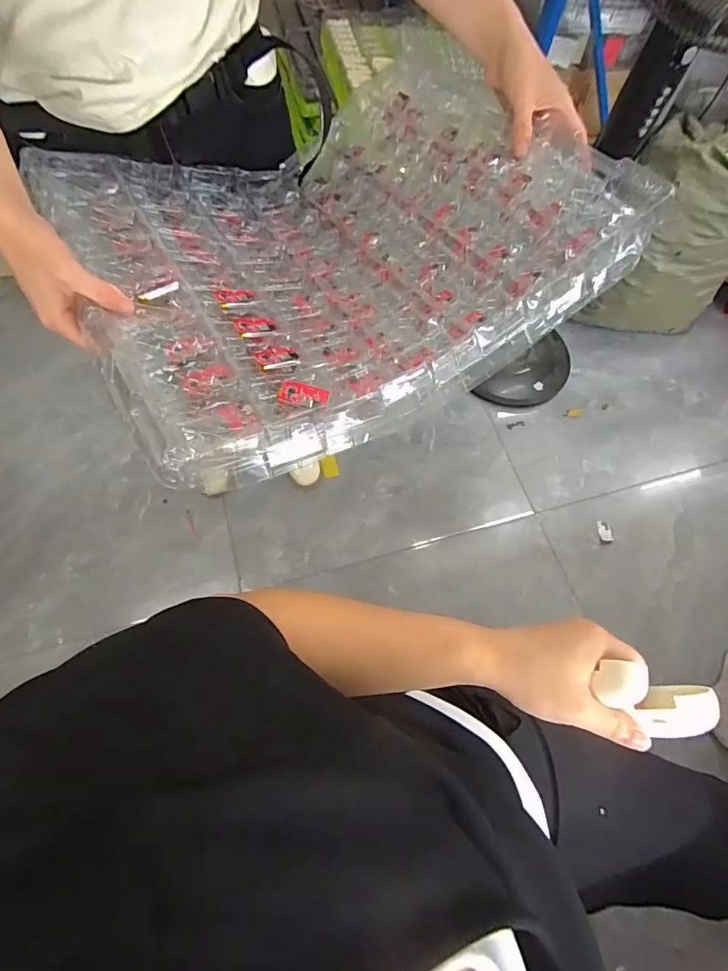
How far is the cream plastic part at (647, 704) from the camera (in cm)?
31.0
